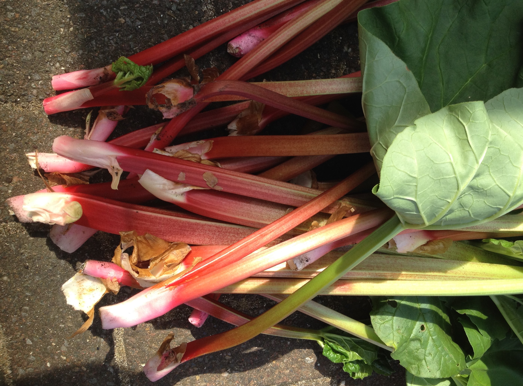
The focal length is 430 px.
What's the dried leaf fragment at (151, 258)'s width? 4.8 centimeters
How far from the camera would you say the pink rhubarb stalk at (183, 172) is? 39.0 centimeters
